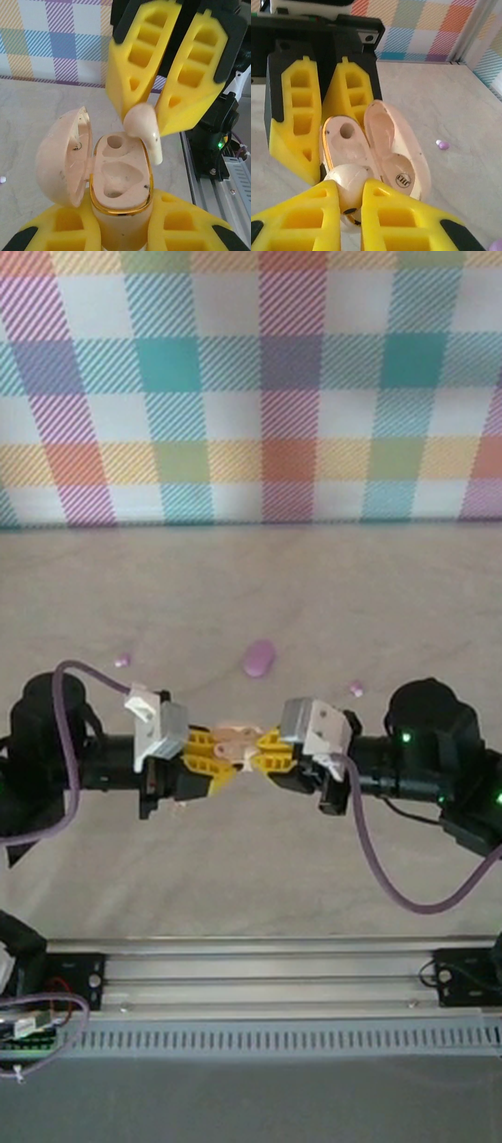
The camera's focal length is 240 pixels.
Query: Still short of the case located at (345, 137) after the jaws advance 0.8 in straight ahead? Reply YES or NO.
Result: YES.
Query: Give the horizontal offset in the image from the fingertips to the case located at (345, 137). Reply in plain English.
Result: Estimate: 0.1 in to the left.
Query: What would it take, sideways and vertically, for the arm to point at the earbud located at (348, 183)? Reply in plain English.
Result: Translate 0.0 in to the left and 0.4 in up.
